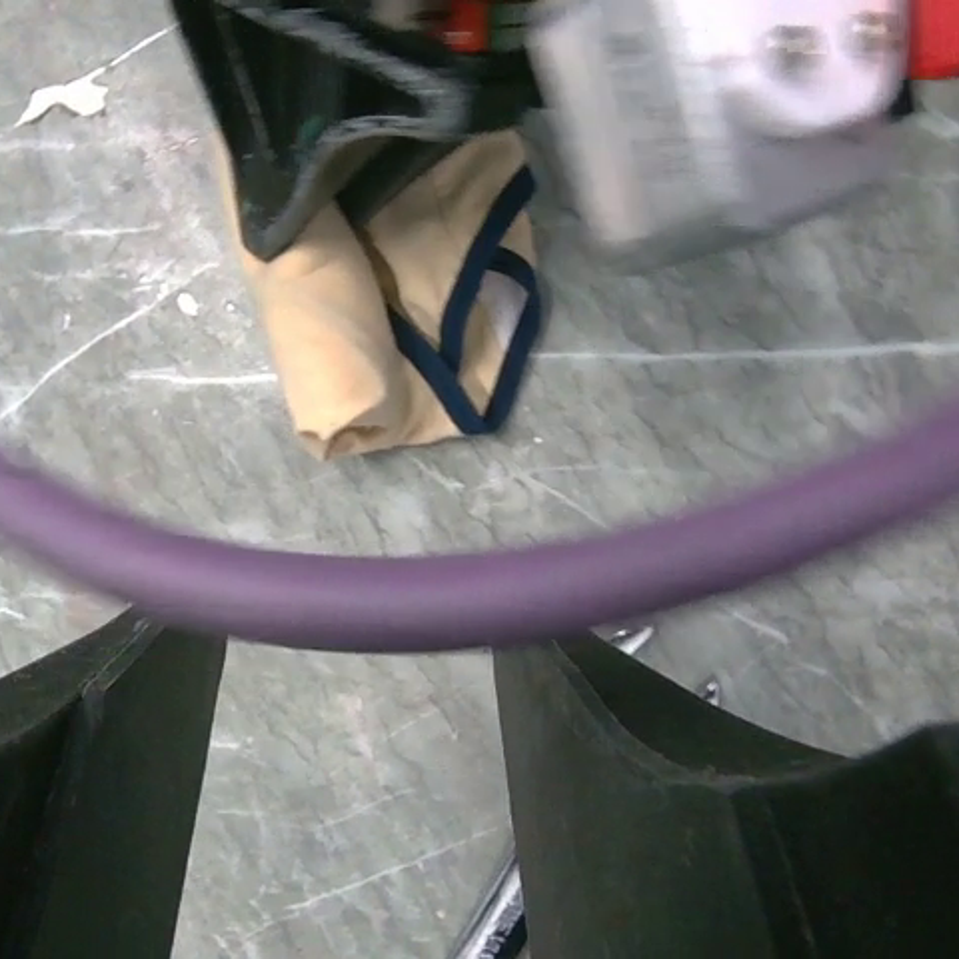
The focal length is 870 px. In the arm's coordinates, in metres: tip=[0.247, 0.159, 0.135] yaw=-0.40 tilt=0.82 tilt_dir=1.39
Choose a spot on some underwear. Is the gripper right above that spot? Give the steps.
Underwear: at (406, 322)
Where the gripper would land: (466, 505)
Error right in the picture ≈ -0.016 m
Error up in the picture ≈ 0.056 m
Picture right, in the arm's axes = (cos(yaw), sin(yaw)) = (cos(-0.40), sin(-0.40)) = (0.921, -0.389)
Picture up, in the arm's axes = (-sin(yaw), cos(yaw)) = (0.389, 0.921)
Move = error right × picture right + error up × picture up = -0.016 × (0.921, -0.389) + 0.056 × (0.389, 0.921) = (0.007, 0.058) m
Goal = tip + move = (0.247, 0.159) + (0.007, 0.058) = (0.254, 0.217) m
Length of the move = √(0.007² + 0.058²) = 0.058 m
Lined up (within 0.02 m)? 0.058 ≥ 0.02, so no
